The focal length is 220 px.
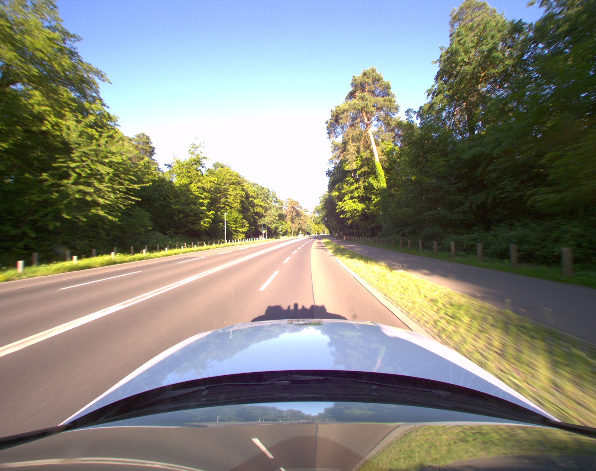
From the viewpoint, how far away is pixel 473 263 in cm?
933

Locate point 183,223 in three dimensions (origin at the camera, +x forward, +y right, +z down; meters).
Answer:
(31.54, -16.80, -1.46)

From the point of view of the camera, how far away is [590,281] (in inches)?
219

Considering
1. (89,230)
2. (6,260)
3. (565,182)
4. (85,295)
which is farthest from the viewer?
(89,230)

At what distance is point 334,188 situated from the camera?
41854 mm

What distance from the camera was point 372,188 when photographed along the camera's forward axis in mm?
35183

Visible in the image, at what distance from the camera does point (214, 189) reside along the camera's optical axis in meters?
46.8

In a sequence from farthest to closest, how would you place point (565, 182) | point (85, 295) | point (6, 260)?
point (6, 260) → point (565, 182) → point (85, 295)

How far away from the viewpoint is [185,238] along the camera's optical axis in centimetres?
3251

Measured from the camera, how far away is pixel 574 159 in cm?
640

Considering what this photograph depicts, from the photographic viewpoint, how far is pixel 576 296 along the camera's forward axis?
4.68m

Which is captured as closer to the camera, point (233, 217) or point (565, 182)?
point (565, 182)

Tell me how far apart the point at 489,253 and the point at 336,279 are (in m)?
7.61

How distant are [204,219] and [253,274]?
26.8 meters

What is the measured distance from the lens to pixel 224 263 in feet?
38.1

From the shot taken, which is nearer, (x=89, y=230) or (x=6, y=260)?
(x=6, y=260)

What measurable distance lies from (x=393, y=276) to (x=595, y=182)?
18.1 ft

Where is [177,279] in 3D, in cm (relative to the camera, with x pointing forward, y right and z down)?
(769, -430, 153)

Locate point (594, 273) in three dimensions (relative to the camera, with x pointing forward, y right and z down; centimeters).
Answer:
(575, 754, 100)

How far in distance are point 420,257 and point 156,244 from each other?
23.0 meters

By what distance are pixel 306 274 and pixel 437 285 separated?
13.7 feet

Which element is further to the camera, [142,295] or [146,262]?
[146,262]

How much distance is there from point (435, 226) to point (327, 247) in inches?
489
